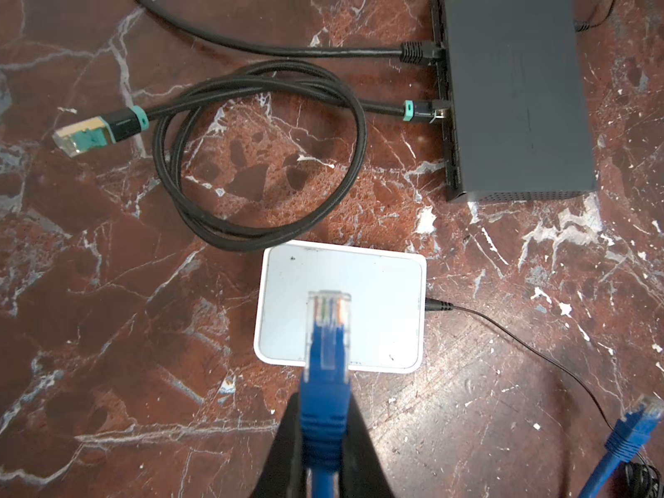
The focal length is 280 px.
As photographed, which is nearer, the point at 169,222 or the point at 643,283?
the point at 169,222

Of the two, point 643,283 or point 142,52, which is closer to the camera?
point 142,52

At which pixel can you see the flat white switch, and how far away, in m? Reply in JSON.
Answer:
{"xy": [384, 277], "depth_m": 0.178}

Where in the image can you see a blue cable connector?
(326, 345)

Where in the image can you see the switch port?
[424,306]

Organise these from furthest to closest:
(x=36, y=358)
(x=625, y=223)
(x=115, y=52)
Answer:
(x=625, y=223) → (x=115, y=52) → (x=36, y=358)

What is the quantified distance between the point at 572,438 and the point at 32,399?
36.2 centimetres

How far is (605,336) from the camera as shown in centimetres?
22.0

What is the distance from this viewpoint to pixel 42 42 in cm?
18.5

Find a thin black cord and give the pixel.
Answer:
[572,376]

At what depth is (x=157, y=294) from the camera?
0.179 meters

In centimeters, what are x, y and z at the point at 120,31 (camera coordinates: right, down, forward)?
(-14.9, -14.4, 19.3)

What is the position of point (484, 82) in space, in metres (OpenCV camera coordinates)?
(0.107, -0.109, 0.199)

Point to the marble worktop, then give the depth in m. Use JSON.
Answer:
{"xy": [57, 301], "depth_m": 0.171}

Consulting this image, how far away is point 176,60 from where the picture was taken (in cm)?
19.6

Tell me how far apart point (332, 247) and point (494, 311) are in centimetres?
13.2

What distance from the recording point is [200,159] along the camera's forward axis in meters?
0.192

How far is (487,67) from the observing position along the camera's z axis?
0.200 metres

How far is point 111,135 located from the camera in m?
0.151

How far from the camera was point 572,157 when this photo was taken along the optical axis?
201mm

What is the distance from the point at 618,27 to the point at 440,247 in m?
0.253

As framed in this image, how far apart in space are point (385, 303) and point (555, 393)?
0.494 feet
